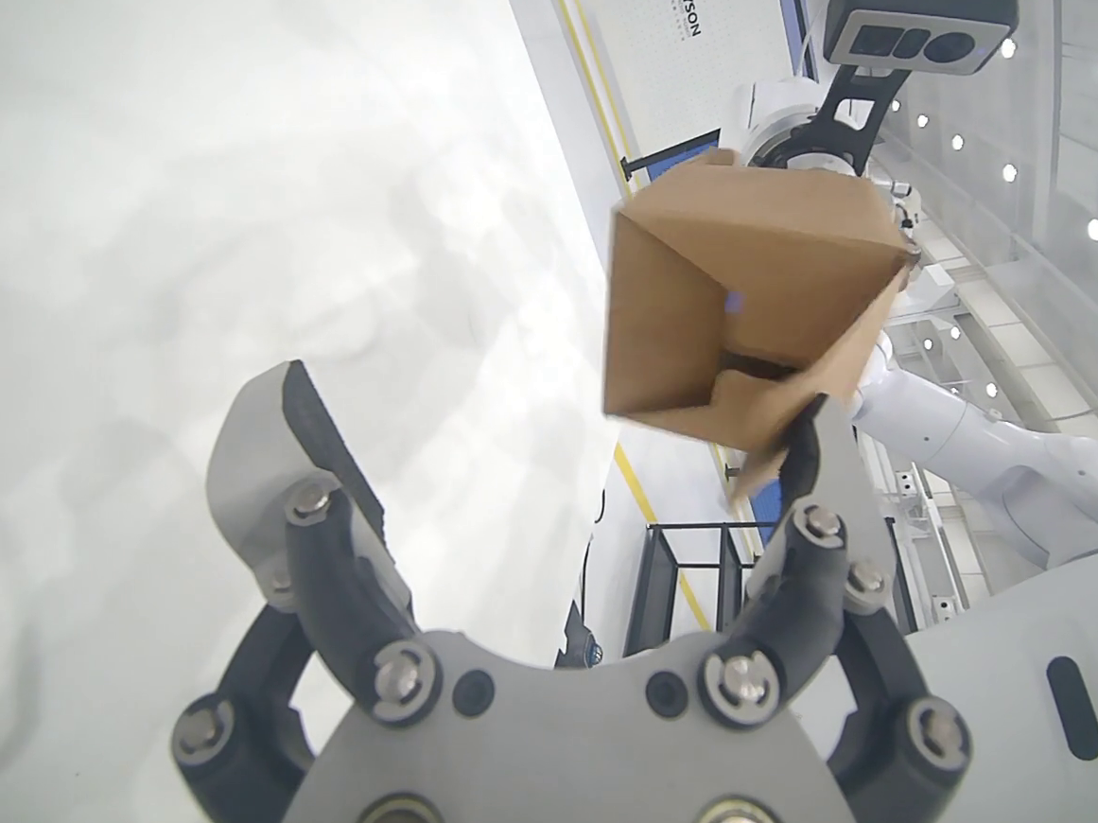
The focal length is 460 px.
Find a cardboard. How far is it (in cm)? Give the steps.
Position in the image: (807, 257)
Endpoints: (611, 275), (880, 330)
Size in the image = √((880 - 611)² + (330 - 275)²) = 275 px
Real size ≈ 7.6 cm
Distance from the camera = focal length × real size / size in the image = 460 × 7.6 / 275 = 12.7 cm
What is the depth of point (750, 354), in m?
0.138
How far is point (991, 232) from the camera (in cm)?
462.1
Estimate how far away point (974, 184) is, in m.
4.725
